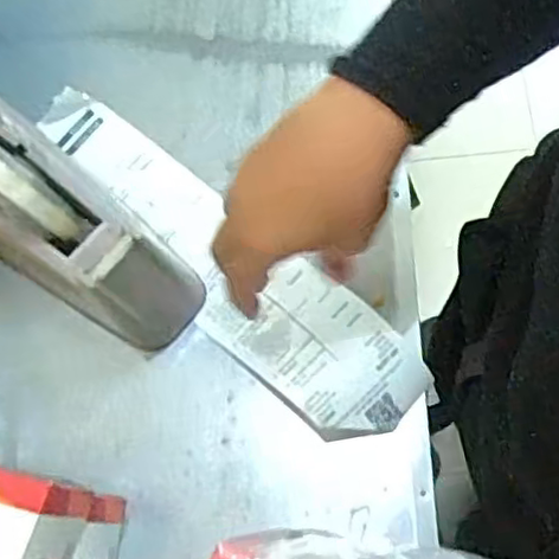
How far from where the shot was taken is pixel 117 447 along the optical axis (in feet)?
1.665

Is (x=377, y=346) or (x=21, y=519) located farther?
(x=377, y=346)

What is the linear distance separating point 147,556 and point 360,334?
184mm

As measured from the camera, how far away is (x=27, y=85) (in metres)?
0.600

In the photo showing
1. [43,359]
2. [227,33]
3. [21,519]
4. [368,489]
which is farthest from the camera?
[227,33]

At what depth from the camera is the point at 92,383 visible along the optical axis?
52.4 centimetres

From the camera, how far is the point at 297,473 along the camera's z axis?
49.0cm

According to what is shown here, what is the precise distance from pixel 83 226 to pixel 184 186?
0.092 metres

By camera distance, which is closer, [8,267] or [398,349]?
[398,349]

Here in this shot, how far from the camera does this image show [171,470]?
498 millimetres

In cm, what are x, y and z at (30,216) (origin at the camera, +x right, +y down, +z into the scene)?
(-14.4, -3.8, 47.8)

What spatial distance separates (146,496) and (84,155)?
0.815ft

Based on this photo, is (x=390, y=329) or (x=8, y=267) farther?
(x=8, y=267)

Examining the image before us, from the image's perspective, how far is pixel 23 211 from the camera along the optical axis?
47.8 cm

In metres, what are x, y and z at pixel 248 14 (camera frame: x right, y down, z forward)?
(-0.023, -0.208, 0.599)

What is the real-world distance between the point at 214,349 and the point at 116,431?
0.079 meters

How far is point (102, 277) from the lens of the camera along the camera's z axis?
44.5cm

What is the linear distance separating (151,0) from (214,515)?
39.2 centimetres

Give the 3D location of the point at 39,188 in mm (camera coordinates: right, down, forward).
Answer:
(-139, -54, 477)

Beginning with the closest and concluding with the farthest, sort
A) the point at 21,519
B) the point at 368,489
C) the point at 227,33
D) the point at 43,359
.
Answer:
the point at 21,519
the point at 368,489
the point at 43,359
the point at 227,33

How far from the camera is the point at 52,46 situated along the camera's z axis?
0.616 m

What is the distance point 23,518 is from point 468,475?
0.760 ft

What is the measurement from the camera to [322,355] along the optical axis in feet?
1.566
